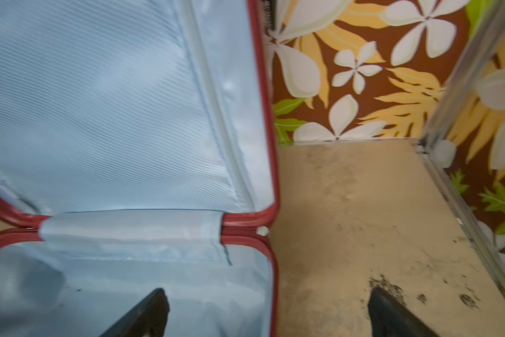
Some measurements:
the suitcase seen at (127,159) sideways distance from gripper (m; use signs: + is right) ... -0.156
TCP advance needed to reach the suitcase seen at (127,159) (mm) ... 149
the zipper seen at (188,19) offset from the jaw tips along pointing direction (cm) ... 11.1
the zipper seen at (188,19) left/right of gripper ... left
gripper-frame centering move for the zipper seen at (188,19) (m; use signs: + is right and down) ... (-0.056, -0.118)
